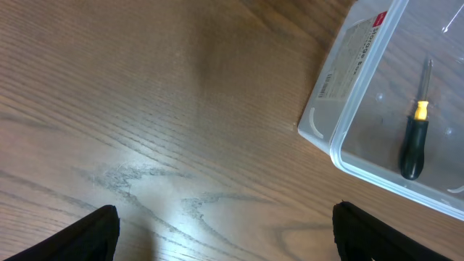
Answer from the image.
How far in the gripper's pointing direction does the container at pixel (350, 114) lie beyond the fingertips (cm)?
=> 10 centimeters
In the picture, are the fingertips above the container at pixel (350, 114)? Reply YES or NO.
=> NO
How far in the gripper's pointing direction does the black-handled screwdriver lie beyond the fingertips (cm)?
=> 18 centimeters
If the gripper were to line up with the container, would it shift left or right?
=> right
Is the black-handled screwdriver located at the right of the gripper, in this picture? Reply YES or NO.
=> YES
